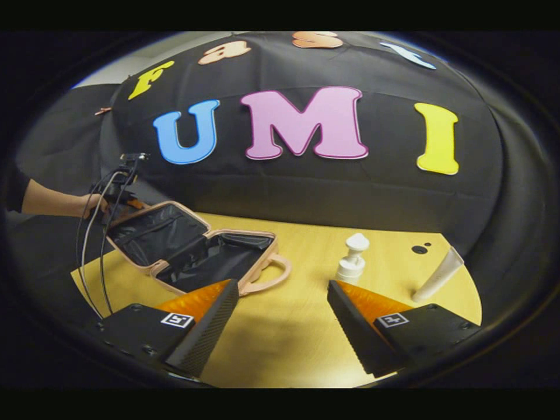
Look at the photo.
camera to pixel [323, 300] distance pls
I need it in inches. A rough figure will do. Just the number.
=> 13
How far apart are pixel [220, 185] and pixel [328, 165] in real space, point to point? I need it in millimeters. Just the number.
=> 390
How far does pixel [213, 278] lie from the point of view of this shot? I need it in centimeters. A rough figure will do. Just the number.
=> 40
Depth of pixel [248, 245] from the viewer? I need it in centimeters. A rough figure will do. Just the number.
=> 52
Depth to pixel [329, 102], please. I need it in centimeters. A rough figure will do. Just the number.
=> 43
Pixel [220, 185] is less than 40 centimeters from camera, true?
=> nope
